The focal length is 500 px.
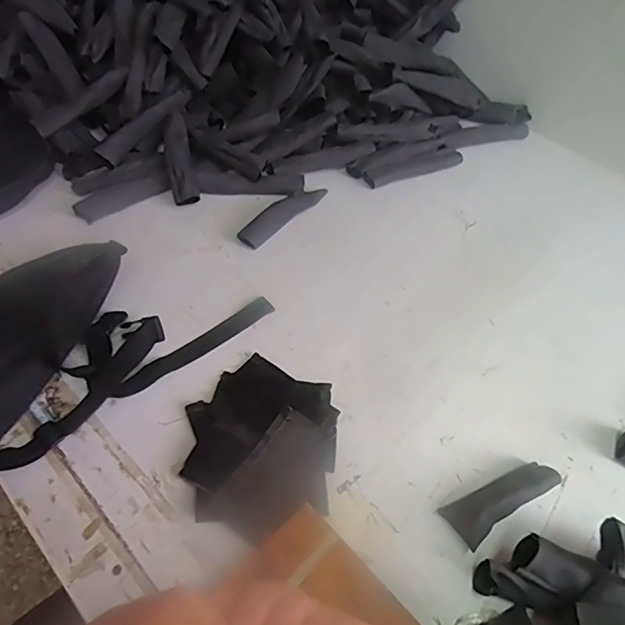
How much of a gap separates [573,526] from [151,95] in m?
0.754

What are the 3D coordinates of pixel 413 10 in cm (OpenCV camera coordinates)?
(16.0, -48.0, 78.9)

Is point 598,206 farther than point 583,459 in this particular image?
Yes

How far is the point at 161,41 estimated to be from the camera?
647mm

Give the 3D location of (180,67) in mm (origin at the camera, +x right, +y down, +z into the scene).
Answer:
(-196, -364, 738)

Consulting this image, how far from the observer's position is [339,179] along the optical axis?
71.7cm

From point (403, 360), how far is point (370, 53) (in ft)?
1.634

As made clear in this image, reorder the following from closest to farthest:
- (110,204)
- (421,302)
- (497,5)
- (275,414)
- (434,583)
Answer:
(434,583) < (275,414) < (421,302) < (110,204) < (497,5)

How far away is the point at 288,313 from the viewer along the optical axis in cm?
57.7

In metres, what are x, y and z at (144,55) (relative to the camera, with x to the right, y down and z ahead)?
(-0.233, -0.357, 0.691)

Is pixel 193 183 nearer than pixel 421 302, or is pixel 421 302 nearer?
pixel 421 302

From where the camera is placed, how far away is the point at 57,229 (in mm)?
645

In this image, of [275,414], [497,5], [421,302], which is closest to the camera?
[275,414]

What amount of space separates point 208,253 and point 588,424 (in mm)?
467

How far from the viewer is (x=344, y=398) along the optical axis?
0.511m

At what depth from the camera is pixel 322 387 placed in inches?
19.92

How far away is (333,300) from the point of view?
0.595 metres

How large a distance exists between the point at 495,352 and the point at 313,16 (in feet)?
1.890

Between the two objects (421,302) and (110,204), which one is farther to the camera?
(110,204)

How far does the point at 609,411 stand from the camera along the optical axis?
1.708 ft

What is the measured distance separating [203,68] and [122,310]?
1.343 ft

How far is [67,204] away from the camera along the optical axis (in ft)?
2.161

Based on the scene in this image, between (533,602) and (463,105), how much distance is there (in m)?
0.671
